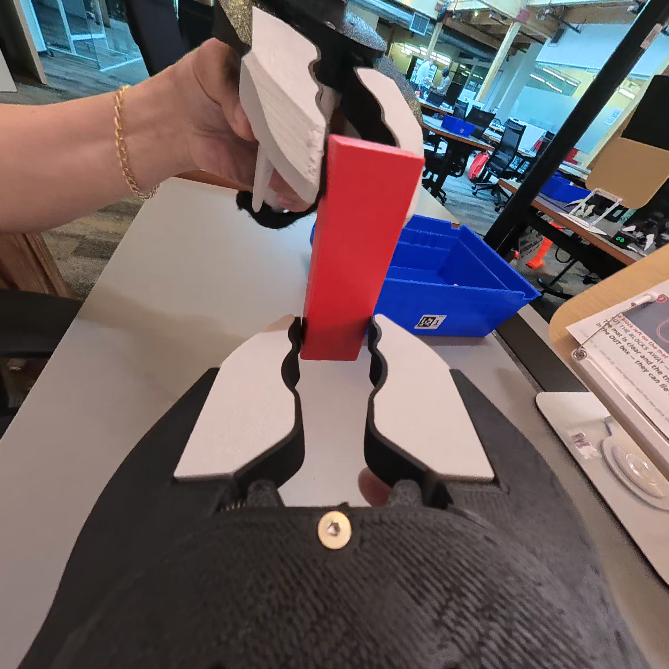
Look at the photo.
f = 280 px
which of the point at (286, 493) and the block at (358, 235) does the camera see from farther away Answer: point at (286, 493)
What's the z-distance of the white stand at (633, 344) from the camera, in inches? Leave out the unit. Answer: 11.4
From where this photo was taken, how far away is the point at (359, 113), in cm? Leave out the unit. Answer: 12.8
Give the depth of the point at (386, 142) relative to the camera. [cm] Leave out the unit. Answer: 11.3
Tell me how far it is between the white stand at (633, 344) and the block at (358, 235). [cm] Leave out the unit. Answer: 35.7
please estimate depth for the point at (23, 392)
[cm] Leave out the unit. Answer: 71.5
